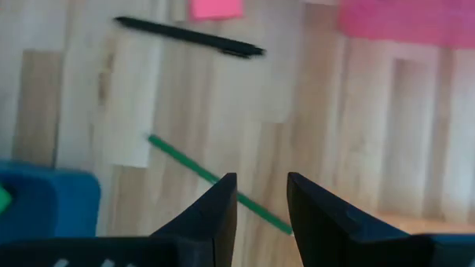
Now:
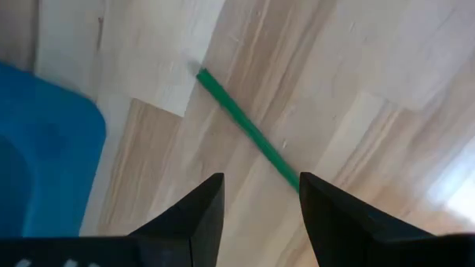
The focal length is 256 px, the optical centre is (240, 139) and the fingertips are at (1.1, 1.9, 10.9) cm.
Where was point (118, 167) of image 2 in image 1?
[111, 214]
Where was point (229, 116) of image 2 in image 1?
[175, 160]
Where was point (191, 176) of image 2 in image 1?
[159, 208]
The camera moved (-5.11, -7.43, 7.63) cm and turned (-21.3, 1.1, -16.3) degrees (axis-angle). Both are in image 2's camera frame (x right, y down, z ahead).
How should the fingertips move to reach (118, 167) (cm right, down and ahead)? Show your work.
Match in image 1: (111, 214)
Lens distortion: small
Without the rotation = (111, 214) rotated by (21.3, -1.1, 16.3) degrees = (104, 79)
Parallax in y = 79 - 167 = -88 px
Pixels from centre = 79 - 139 = -60 px
Depth = (focal length * move down - pixels from centre * move ahead) / parallax = (256 * (-7.43) - (-60) * 7.63) / (-88) = (-1902.08 - (-457.8)) / (-88) = -1444.28 / (-88) = 16.4 cm
Right of the camera = (x - centre x) * depth / focal length = (118 - 240) * 16.4 / 256 = -7.8 cm
Down from the camera = (y - centre y) * depth / focal length = (167 - 139) * 16.4 / 256 = 1.8 cm
Offset = (right, down, depth) - fingertips = (-7.8, 1.8, 16.4) - (1.1, 1.9, 10.9) = (-8.9, -0.1, 5.5) cm
Would closing now pinch that exact spot? no
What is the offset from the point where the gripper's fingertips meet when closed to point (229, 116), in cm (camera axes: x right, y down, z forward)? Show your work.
Match in image 1: (175, 160)
Lens distortion: small
Without the rotation = (175, 160) rotated by (21.3, -1.1, 16.3) degrees = (177, 42)
Parallax in y = 42 - 116 = -74 px
Pixels from centre = 42 - 139 = -97 px
Depth = (focal length * move down - pixels from centre * move ahead) / parallax = (256 * (-7.43) - (-97) * 7.63) / (-74) = (-1902.08 - (-740.11)) / (-74) = -1161.97 / (-74) = 15.7 cm
Right of the camera = (x - centre x) * depth / focal length = (229 - 240) * 15.7 / 256 = -0.7 cm
Down from the camera = (y - centre y) * depth / focal length = (116 - 139) * 15.7 / 256 = -1.4 cm
Offset = (right, down, depth) - fingertips = (-0.7, -1.4, 15.7) - (1.1, 1.9, 10.9) = (-1.8, -3.3, 4.8) cm
Would closing now pinch that exact spot? no
